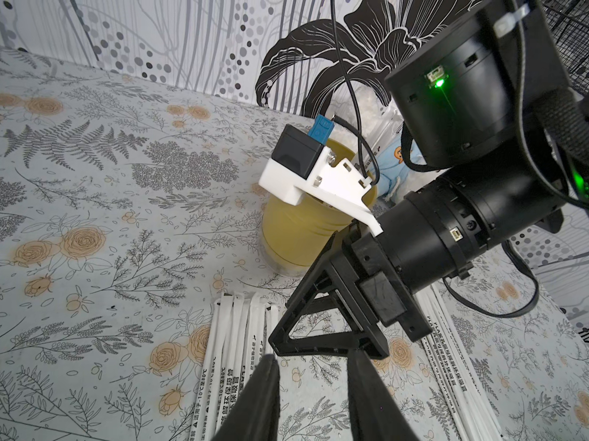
Depth to point (588, 375), please. Give it in cm. No need to be exact. Digits only.
=> 44
For this image, is the camera closer to point (74, 166) or not, when compared with point (468, 301)? Yes or no?
=> yes
Tell me how far into the scene point (183, 197) sits, measured from the camera. Give it in cm. No need to be exact. Digits only.
=> 38
Estimate how far from the lens point (125, 63) is. Give it in cm. No need to be exact. Digits only.
=> 51
Of point (337, 414) and point (566, 259), which sits deeper in the scene?
=> point (566, 259)
Now find how far point (468, 301) is from point (566, 259). Give it in cm. No need to be exact. Digits only.
=> 38
